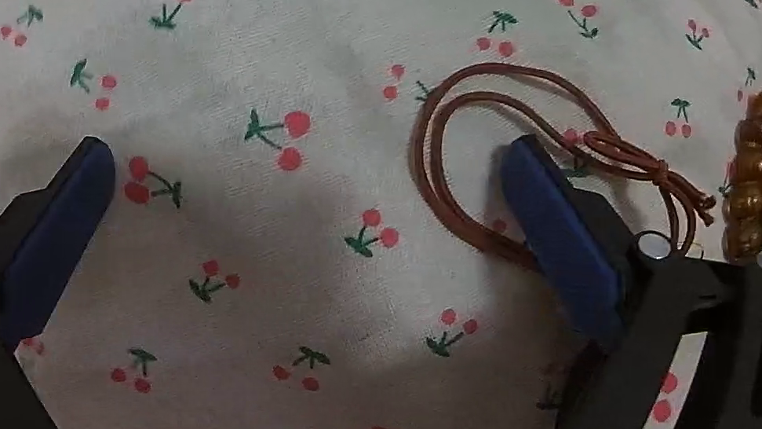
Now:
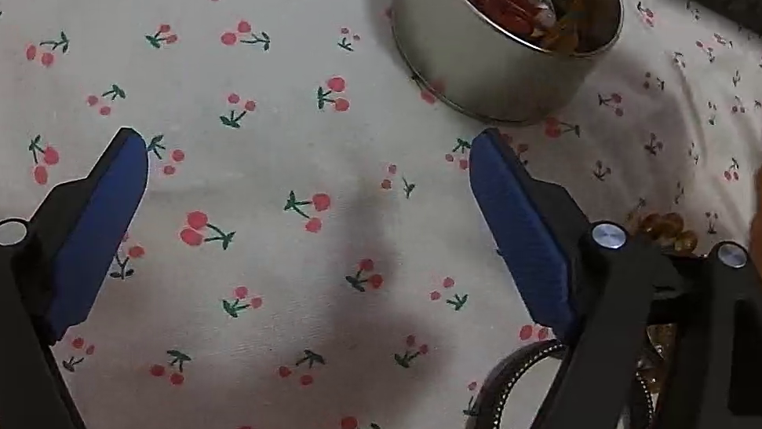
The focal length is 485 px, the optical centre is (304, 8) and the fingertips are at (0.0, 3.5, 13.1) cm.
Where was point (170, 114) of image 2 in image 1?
[94, 29]
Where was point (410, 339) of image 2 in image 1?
[447, 315]
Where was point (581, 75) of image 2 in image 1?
out of view
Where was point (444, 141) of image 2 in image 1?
[474, 17]
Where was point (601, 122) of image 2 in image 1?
out of view
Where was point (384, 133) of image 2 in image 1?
[383, 12]
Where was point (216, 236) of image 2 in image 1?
[163, 189]
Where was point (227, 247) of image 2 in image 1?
[180, 202]
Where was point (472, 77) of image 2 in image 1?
out of view
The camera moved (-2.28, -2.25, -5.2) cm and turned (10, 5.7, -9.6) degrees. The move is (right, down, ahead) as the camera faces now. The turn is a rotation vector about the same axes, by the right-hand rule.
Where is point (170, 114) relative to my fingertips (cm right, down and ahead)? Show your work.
Same point in image 1: (94, 29)
Lens distortion: small
With the camera's turn undone = (94, 29) rotated by (-10, -5.7, 9.6) degrees = (22, 76)
Shift in x = 22 - 170 = -148 px
Pixels from centre = 22 - 304 = -282 px
Depth = (focal length * move right - pixels from centre * move ahead) / shift = (485 * (-2.28) - (-282) * (-5.2)) / (-148) = (-1105.8 - 1466.4) / (-148) = -2572.2 / (-148) = 17.4 cm
Right of the camera: about -5.0 cm
Down from the camera: about 4.0 cm
From the fingertips = (right, down, depth) - fingertips = (-5.0, 4.0, 17.4) - (0.0, 3.5, 13.1) = (-5.0, 0.5, 4.3) cm
If I closed now, would that point be between the fingertips? no
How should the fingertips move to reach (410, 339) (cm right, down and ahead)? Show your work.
Same point in image 1: (447, 315)
Lens distortion: too large to triangulate
Depth: about 12.9 cm
Right of the camera: about 3.5 cm
Down from the camera: about 10.8 cm
From the fingertips = (right, down, depth) - fingertips = (3.5, 10.8, 12.9) - (0.0, 3.5, 13.1) = (3.5, 7.3, -0.2) cm
If I closed now, would that point be between the fingertips? no
